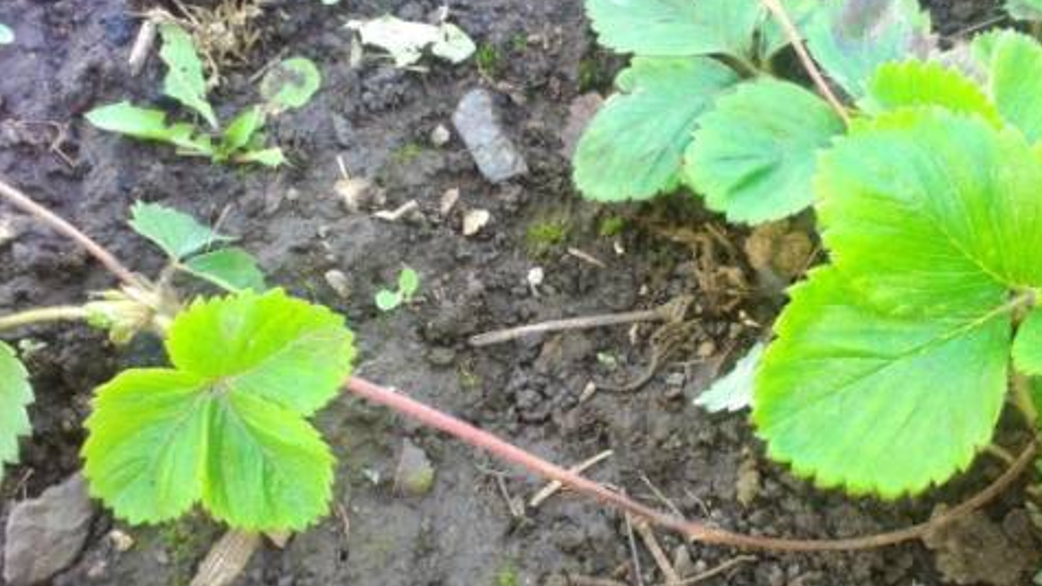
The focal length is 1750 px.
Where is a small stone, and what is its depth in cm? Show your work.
Pixel: (47, 534)
Endpoints: (9, 582), (82, 477)
Span in the image = √((82 − 9)² + (582 − 477)²) = 128 px
True span ≈ 3.7 cm
Distance from the camera = focal length × true span ÷ span in the image = 1750 × 3.7 ÷ 128 = 50.6 cm
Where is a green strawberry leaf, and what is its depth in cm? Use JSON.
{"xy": [959, 301], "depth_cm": 43.5}
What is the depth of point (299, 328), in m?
0.484
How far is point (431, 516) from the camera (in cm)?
51.9
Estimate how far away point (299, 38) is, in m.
0.598
